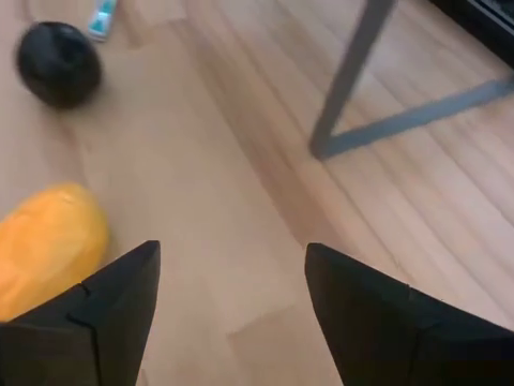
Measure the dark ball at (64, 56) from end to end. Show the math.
Physical span ≈ 5.2 cm
Edges: (34, 92), (82, 35)
Apparent span = √((82 - 34)² + (92 - 35)²) = 75 px
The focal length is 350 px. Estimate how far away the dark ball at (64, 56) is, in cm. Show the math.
Depth = focal length × physical span / apparent span = 350 × 5.2 / 75 = 24.3 cm
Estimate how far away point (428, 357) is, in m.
0.056
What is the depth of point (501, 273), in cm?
21.4
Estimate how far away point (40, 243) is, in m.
0.162
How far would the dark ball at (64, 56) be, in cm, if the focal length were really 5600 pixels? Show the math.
Depth = focal length × physical span / apparent span = 5600 × 5.2 / 75 = 388.3 cm
